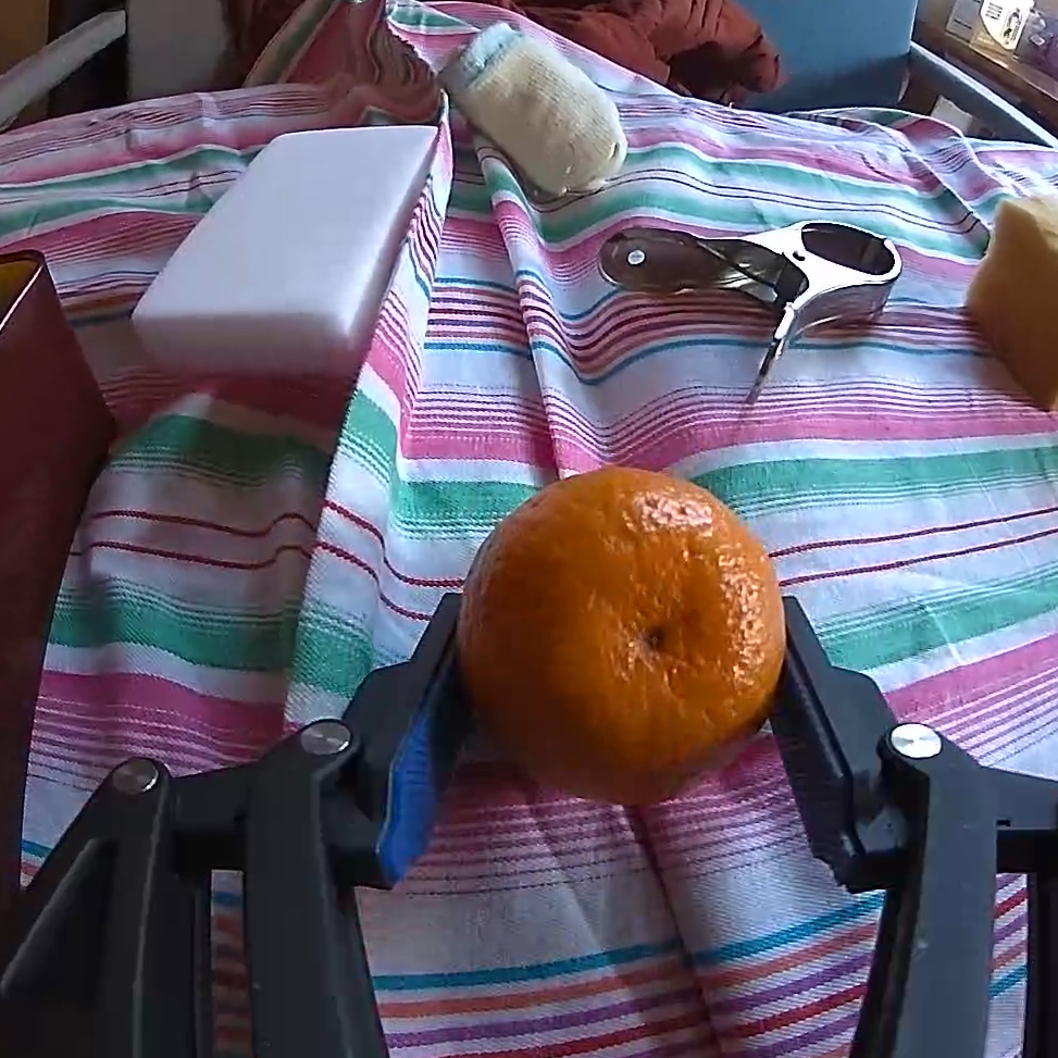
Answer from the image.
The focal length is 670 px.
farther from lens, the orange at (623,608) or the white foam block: The white foam block.
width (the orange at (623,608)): 4.7 centimeters.
